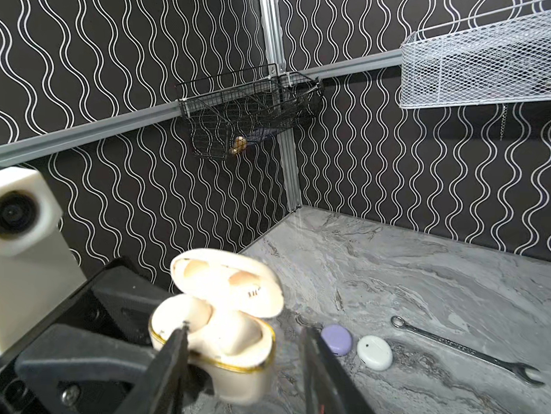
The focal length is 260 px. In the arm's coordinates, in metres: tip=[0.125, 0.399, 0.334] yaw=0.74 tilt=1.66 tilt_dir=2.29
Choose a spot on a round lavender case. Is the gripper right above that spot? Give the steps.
Round lavender case: at (337, 336)
Going straight down, the gripper lands at: (242, 345)
Offset right in the picture ≈ 0.099 m
Offset up in the picture ≈ 0.251 m
Picture right, in the arm's axes = (cos(yaw), sin(yaw)) = (cos(0.74), sin(0.74)) = (0.738, 0.674)
Picture up, in the arm's axes = (-sin(yaw), cos(yaw)) = (-0.674, 0.738)
Move = offset right × picture right + offset up × picture up = 0.099 × (0.738, 0.674) + 0.251 × (-0.674, 0.738) = (-0.096, 0.252) m
Goal = tip + move = (0.125, 0.399) + (-0.096, 0.252) = (0.029, 0.651) m
Distance to move = √((-0.096)² + 0.252²) = 0.270 m
Lined up (within 0.02 m)? 0.270 ≥ 0.02, so no
